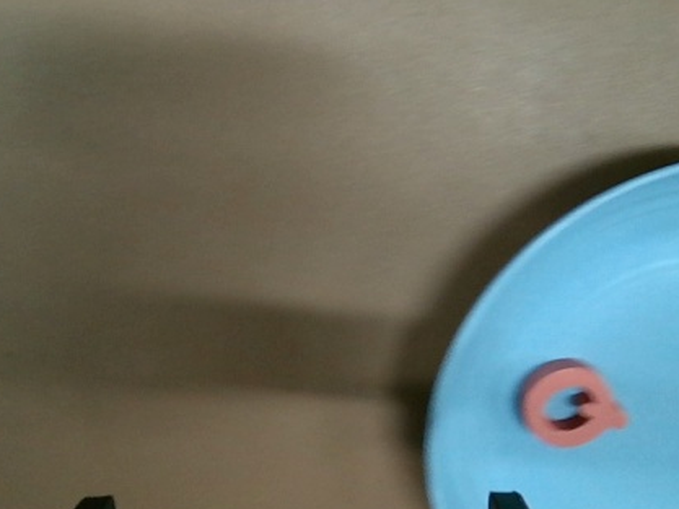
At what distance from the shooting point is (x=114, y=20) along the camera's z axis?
19.7cm

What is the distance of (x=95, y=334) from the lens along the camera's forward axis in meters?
0.22

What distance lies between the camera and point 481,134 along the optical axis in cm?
20.9

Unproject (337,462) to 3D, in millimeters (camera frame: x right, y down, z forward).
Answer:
(-1, 80, 240)

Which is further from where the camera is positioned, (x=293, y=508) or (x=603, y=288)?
(x=293, y=508)

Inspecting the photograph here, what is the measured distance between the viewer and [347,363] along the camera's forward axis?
9.03 inches

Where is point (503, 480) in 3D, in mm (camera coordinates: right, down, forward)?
(63, 87, 237)

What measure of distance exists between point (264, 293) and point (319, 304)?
20 millimetres

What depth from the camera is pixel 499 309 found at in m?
0.21

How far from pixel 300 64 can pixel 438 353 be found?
0.11 m

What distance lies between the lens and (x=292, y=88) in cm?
20.4

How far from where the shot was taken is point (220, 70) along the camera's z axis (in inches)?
7.95

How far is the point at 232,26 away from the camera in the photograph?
0.652 ft

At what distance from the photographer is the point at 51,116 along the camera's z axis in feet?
0.67

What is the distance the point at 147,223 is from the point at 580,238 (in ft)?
0.47

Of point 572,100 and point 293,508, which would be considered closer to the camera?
point 572,100

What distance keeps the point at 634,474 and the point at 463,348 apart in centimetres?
9.9

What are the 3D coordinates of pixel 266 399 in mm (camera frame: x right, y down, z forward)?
(-27, 54, 232)

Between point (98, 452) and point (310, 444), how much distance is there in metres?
0.08

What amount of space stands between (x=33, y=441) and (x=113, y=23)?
6.02 inches
